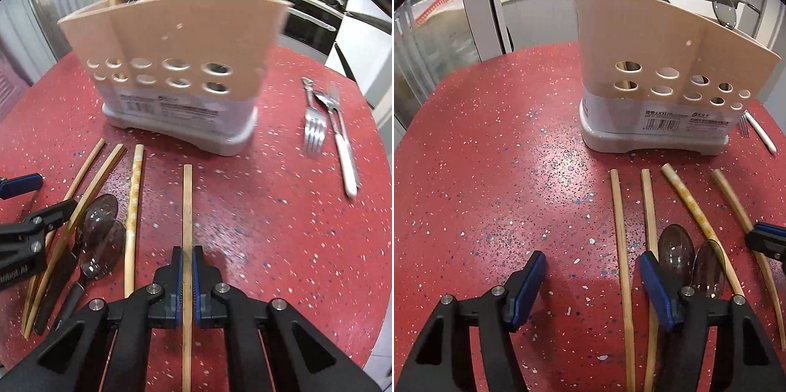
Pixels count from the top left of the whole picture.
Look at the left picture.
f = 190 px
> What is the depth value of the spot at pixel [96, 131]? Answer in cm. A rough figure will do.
18
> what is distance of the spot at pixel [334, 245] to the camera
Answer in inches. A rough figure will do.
5
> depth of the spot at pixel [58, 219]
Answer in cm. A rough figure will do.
11
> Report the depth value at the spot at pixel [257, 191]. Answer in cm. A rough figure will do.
15
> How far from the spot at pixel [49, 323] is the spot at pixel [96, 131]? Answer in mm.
208
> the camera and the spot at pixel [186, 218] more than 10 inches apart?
No
